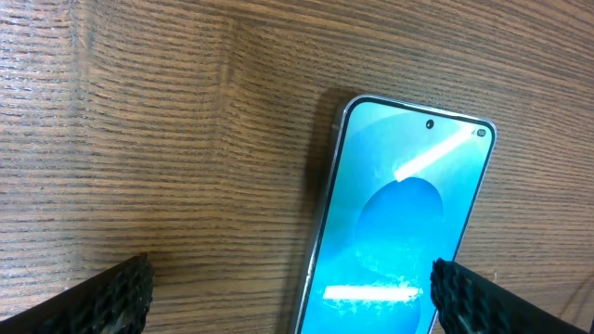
How far must I translate sideways so my jaws align with the phone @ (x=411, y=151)? Answer in mm. No need to be exact.
43 millimeters to the right

Along the direction of approach, how far does the phone lie ahead of the tips? Answer in mm. No need to be exact.
about 31 millimeters

Estimate the vertical offset, in the gripper frame, from the end-effector axis to the phone. Answer in mm. No need to be exact.
29 millimeters up

